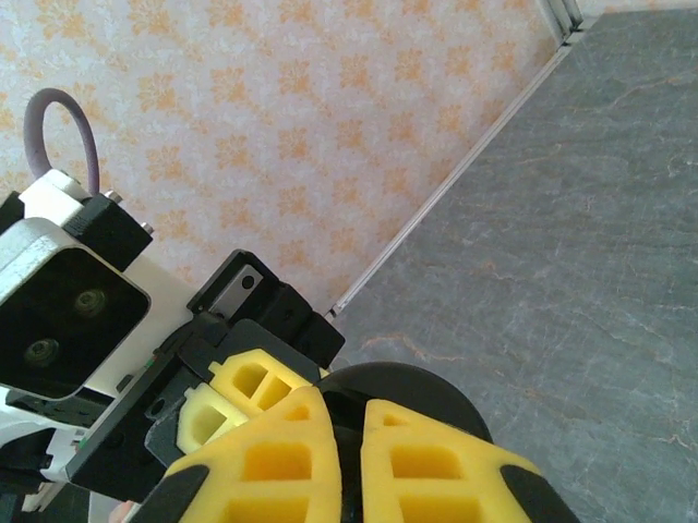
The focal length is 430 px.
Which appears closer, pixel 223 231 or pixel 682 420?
pixel 682 420

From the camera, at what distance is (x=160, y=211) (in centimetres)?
62.7

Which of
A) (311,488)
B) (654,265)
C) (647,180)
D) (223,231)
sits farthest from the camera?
(223,231)

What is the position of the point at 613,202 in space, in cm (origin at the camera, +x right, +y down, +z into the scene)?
(30.3, -6.5, 49.2)

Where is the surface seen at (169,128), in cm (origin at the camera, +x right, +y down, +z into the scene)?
(-25.3, -17.9, 58.4)

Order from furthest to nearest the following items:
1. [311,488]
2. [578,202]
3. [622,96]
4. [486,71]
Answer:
1. [486,71]
2. [622,96]
3. [578,202]
4. [311,488]

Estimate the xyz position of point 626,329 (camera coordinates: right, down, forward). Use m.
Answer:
(0.267, 0.070, 0.413)

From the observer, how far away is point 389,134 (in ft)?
2.354

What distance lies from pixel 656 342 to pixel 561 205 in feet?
0.679

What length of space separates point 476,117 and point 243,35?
0.421 m

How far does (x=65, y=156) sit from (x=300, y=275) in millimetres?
391

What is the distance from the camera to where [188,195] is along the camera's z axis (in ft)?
2.074

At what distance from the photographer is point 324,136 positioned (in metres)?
0.676

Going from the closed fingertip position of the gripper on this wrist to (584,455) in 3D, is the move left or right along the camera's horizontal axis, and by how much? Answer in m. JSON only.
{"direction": "right", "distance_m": 0.209}

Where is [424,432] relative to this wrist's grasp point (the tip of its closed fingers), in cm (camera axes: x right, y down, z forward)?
(1.2, -0.5, -2.0)

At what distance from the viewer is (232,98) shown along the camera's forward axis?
59.9 centimetres

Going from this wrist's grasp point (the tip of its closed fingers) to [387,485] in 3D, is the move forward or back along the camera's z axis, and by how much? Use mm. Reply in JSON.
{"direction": "back", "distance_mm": 35}

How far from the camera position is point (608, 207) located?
49.2 cm

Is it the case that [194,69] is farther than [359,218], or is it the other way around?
[359,218]

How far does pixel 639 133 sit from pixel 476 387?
36.6 centimetres

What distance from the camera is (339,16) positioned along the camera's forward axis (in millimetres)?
607

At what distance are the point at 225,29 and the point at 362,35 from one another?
19.9 centimetres

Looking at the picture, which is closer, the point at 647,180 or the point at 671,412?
the point at 671,412

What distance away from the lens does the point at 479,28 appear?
697 millimetres

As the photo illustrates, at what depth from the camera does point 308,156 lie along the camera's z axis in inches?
26.77

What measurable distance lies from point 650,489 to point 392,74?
2.001ft

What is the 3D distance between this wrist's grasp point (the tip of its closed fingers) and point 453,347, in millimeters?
468
